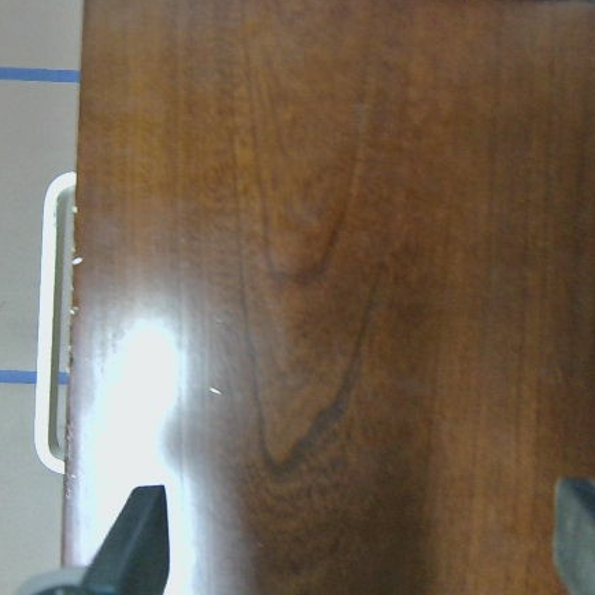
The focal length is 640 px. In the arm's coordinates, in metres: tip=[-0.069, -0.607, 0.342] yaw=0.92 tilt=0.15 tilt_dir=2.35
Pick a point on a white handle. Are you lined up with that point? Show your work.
White handle: at (59, 196)
Where the gripper would land: (331, 401)
Offset right in the image ≈ -0.157 m
Offset up in the image ≈ 0.113 m
Image right, in the arm's axes = (cos(yaw), sin(yaw)) = (cos(0.92), sin(0.92)) = (0.606, 0.796)
Image up, in the arm's axes = (-sin(yaw), cos(yaw)) = (-0.796, 0.606)
Move = offset right × image right + offset up × image up = -0.157 × (0.606, 0.796) + 0.113 × (-0.796, 0.606) = (-0.185, -0.056) m
New position = tip + move = (-0.069, -0.607) + (-0.185, -0.056) = (-0.254, -0.663) m
Distance to move = √((-0.185)² + (-0.056)²) = 0.193 m
Lined up (within 0.02 m)? 0.193 ≥ 0.02, so no
